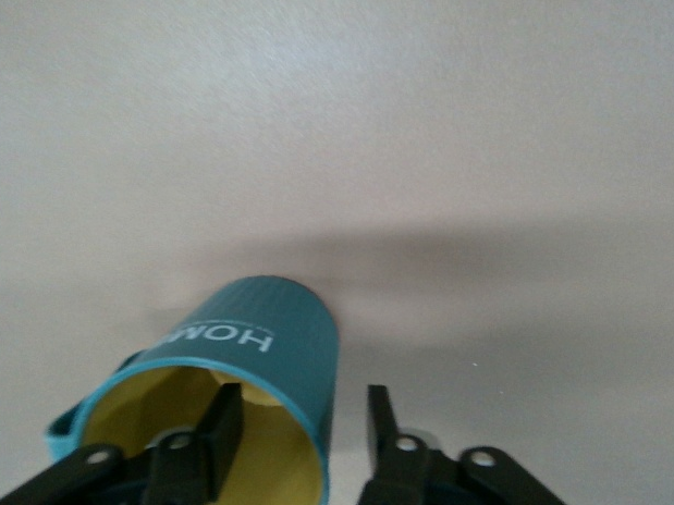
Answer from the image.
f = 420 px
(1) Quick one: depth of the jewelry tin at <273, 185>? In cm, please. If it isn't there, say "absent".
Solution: absent
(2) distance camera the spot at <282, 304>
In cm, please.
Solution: 18.1cm
